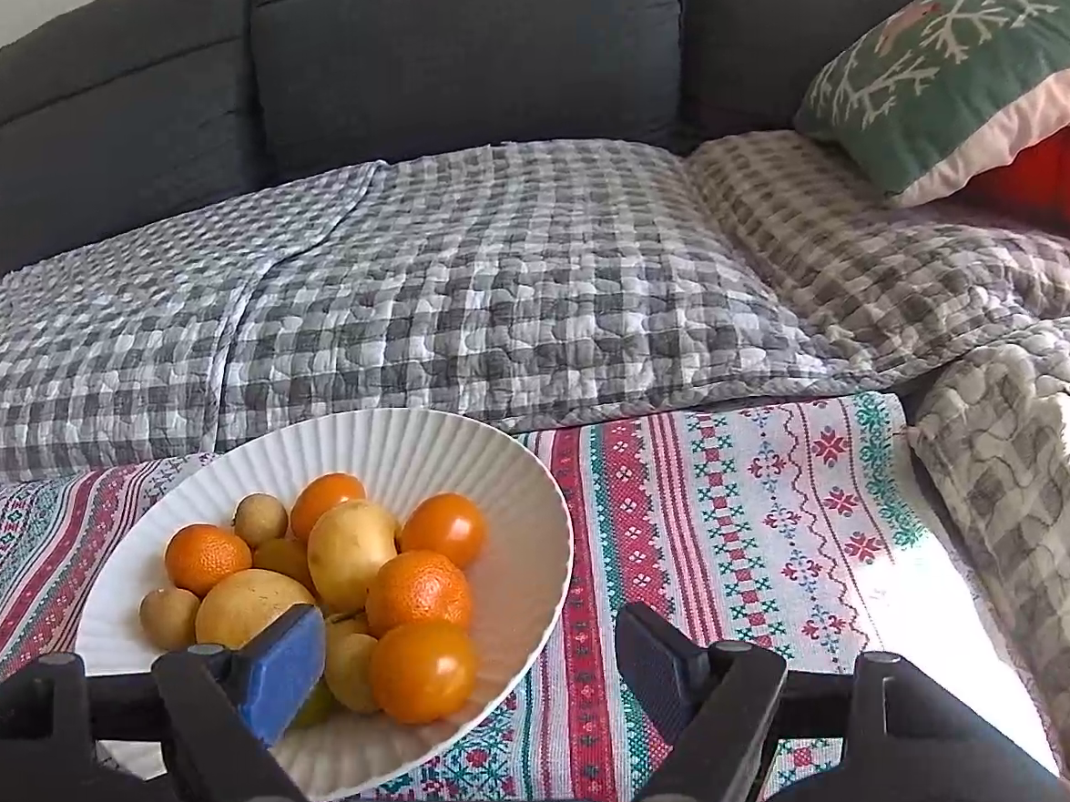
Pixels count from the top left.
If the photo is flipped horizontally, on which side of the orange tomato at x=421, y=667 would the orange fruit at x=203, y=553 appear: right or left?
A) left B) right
B) right
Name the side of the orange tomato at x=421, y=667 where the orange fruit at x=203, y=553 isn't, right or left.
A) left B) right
B) right
